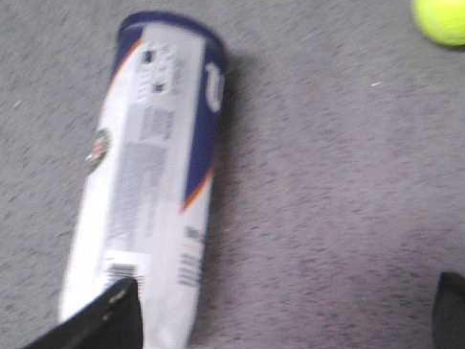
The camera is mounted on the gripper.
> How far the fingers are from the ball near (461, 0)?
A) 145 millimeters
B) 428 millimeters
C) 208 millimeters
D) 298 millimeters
D) 298 millimeters
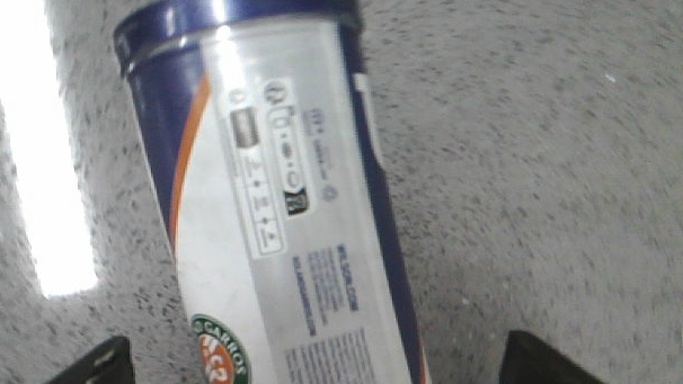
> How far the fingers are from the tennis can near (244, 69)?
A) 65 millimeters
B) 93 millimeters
A) 65 millimeters
